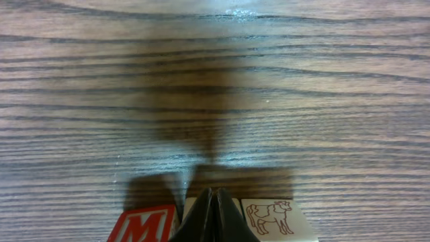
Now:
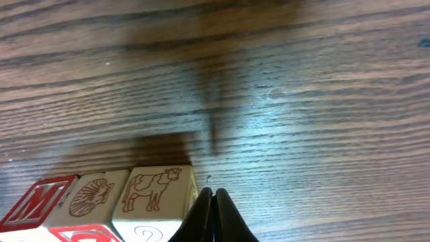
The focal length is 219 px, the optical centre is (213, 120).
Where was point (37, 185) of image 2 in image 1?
[128, 215]
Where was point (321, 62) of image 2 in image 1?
[411, 121]
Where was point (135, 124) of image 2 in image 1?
[262, 155]
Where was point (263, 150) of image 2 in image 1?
[355, 189]
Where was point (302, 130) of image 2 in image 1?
[389, 173]
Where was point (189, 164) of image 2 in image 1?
[292, 198]
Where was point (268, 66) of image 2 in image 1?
[378, 119]
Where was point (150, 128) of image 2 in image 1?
[273, 160]
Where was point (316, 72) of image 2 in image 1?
[407, 128]
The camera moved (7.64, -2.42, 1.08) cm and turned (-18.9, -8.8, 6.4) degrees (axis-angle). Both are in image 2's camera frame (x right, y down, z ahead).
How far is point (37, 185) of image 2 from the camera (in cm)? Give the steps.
Same point in image 1: (128, 215)
Lens distortion: small
Without the rotation = (128, 215) rotated by (18.9, 8.8, -6.4) degrees = (176, 141)
Shift in x = 176 - 37 = 139 px
Pixels from centre = 176 - 213 = -37 px
Depth = (focal length * move right - pixels from centre * move ahead) / shift = (219 * 7.64 - (-37) * 1.08) / 139 = (1673.16 - (-39.96)) / 139 = 1713.12 / 139 = 12.3 cm
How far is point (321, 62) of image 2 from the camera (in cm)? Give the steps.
Same point in image 1: (411, 121)
Lens distortion: small
Without the rotation = (411, 121) rotated by (18.9, 8.8, -6.4) degrees = (498, 8)
Shift in x = 498 - 321 = 177 px
Pixels from centre = 498 - 213 = 285 px
Depth = (focal length * move right - pixels from centre * move ahead) / shift = (219 * 7.64 - 285 * 1.08) / 177 = (1673.16 - 307.8) / 177 = 1365.36 / 177 = 7.7 cm
